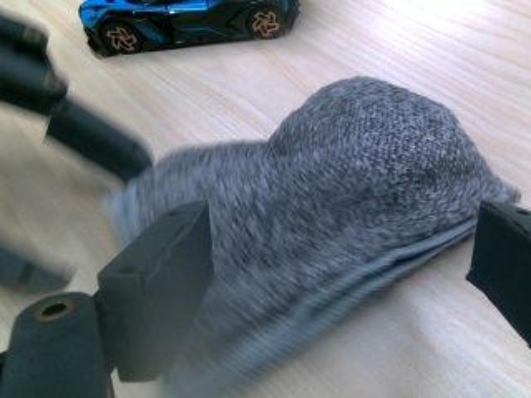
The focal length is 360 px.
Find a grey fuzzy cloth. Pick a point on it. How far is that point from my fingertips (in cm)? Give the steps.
Where the fingertips would meet: pixel (339, 219), depth ≈ 11.2 cm
Grey fuzzy cloth: pixel (344, 198), depth ≈ 14.1 cm
Forward = object depth - fingertip depth = 14.1 - 11.2 = 2.9 cm
Right of the fingertips ≈ 0.4 cm
Down from the fingertips ≈ -0.7 cm
Distance = sqrt(forward^2 + right^2 + down^2) = sqrt(2.9^2 + 0.4^2 + (-0.7)^2) = 3.0 cm
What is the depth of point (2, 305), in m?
0.15
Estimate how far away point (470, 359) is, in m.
0.13
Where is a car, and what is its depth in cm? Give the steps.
Pixel: (131, 27)
Edge pixels: (83, 28), (291, 28)
Size in the image = 291 - 83 = 208 px
Actual size ≈ 12.5 cm
Depth = focal length * actual size / size in the image = 360 * 12.5 / 208 = 21.6 cm
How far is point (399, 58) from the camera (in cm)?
21.6
